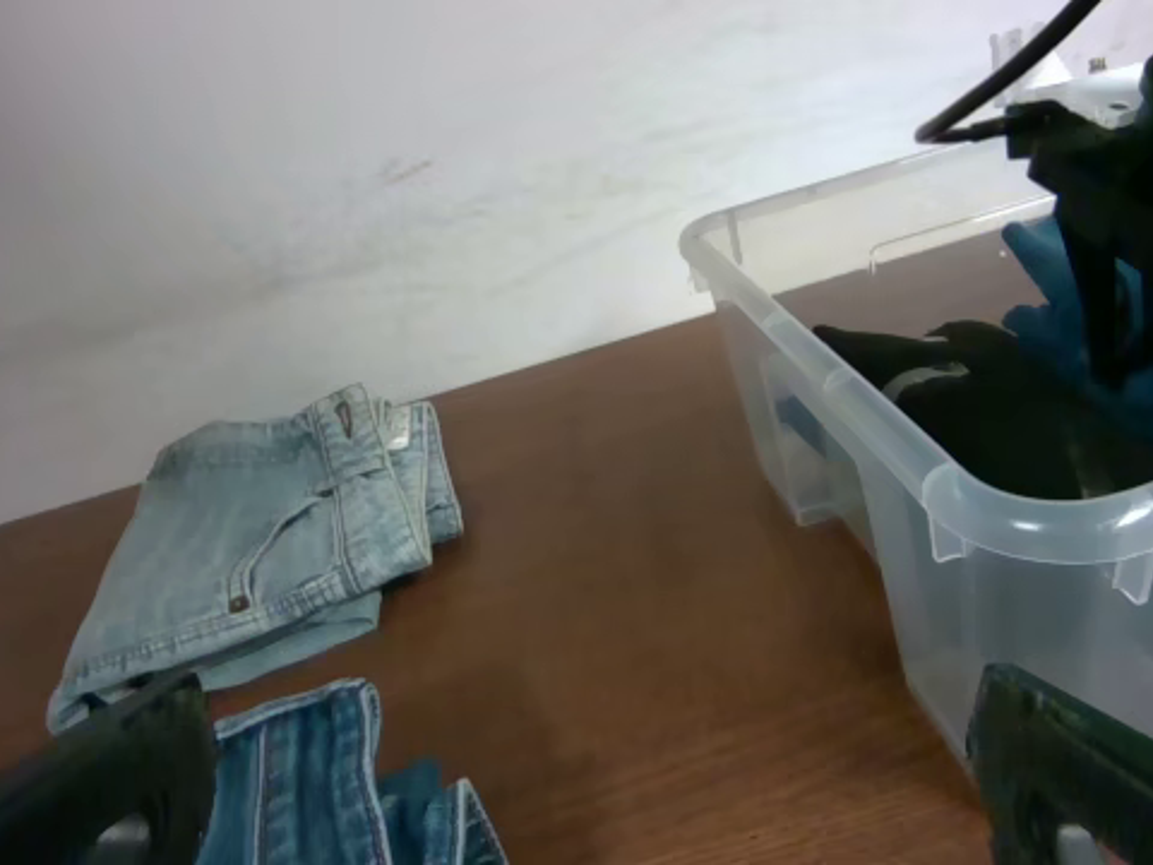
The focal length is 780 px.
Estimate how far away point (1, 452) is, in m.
0.612
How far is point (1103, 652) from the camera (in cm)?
18.1
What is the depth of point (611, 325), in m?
0.630
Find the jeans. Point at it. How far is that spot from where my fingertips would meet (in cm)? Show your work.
Where the fingertips would meet: pixel (590, 710), depth ~ 9.5 cm
Jeans: pixel (299, 508), depth ~ 47.1 cm
Forward = object depth - fingertip depth = 47.1 - 9.5 = 37.6 cm
Right of the fingertips ~ -18.0 cm
Down from the fingertips ~ 1.1 cm
Distance = sqrt(forward**2 + right**2 + down**2) = sqrt(37.6**2 + (-18.0)**2 + 1.1**2) = 41.7 cm
